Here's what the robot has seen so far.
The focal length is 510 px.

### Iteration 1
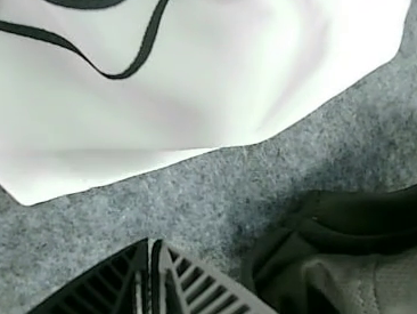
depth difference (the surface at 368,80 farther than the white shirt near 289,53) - 5.2 centimetres
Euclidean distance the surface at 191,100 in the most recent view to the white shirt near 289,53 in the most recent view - 2.9 centimetres

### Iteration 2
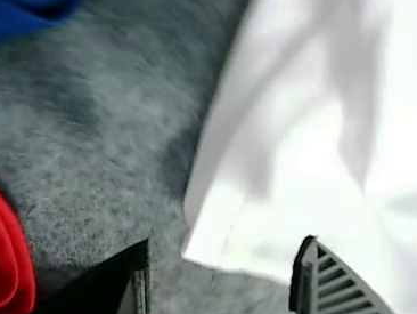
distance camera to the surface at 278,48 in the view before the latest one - 14.0 centimetres
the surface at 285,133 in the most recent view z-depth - 13.0 centimetres
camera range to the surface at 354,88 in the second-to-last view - 19.0 centimetres
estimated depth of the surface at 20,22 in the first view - 11.8 centimetres
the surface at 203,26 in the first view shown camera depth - 13.4 centimetres
